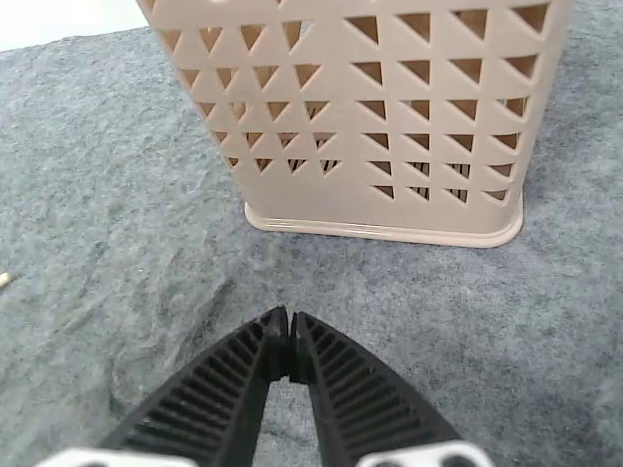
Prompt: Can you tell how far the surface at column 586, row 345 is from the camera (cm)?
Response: about 17.3 centimeters

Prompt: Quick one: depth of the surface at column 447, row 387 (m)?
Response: about 0.174 meters

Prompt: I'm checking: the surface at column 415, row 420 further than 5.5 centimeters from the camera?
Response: yes

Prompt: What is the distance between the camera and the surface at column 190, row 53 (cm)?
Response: about 16.0 centimeters

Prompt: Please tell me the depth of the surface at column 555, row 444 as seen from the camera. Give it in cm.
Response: about 15.6 centimeters

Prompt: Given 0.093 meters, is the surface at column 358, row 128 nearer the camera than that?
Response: no

